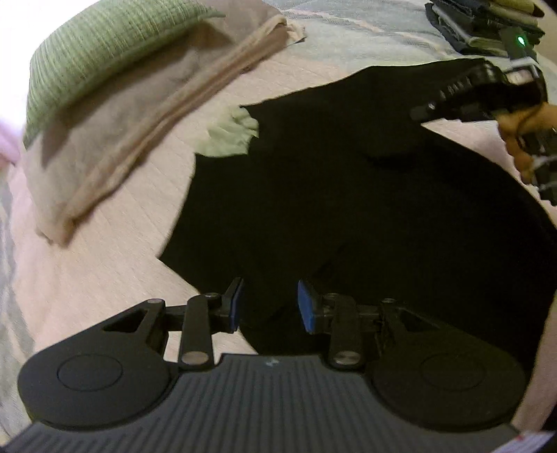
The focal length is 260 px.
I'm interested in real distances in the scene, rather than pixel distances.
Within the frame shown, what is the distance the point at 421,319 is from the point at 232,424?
7.3 cm

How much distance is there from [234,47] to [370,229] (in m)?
0.46

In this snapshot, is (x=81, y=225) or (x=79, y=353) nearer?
(x=79, y=353)

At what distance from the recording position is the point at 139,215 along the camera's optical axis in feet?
1.30

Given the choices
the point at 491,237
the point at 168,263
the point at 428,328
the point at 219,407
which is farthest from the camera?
the point at 168,263

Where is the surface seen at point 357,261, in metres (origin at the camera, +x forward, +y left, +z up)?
(0.287, -0.088, -0.037)

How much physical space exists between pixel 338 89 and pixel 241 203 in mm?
266

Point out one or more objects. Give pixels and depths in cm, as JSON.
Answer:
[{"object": "small crumpled pale green cloth", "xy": [231, 132], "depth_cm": 41.7}]

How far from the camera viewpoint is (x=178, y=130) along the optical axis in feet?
1.51

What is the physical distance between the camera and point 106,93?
338 millimetres

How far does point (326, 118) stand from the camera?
373mm

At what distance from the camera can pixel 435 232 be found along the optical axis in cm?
27.9

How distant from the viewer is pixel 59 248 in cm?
39.9

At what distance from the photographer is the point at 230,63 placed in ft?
1.47

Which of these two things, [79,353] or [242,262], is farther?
[242,262]

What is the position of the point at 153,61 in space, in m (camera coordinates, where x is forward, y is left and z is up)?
(0.366, 0.237, 0.312)

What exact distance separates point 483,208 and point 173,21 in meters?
0.59

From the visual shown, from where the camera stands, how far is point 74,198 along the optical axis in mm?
361
